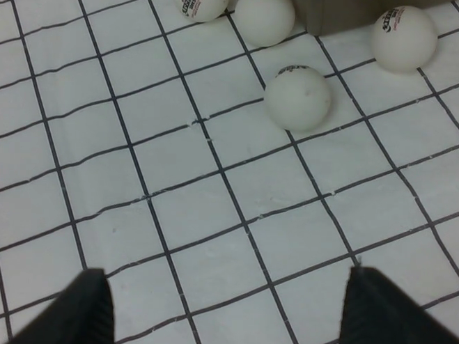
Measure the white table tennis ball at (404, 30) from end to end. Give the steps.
Physical size ~ 4.0 cm
Endpoints: (404, 6), (404, 72)
Apparent size = 72 - 6 = 66 px
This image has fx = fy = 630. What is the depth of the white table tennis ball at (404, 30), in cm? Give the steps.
Distance = focal length * physical size / apparent size = 630 * 4.0 / 66 = 38.2 cm
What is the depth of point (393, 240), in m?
0.352
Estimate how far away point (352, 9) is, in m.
0.399
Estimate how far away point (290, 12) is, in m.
0.410
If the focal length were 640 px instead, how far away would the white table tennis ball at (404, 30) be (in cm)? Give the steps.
Distance = focal length * physical size / apparent size = 640 * 4.0 / 66 = 38.8 cm
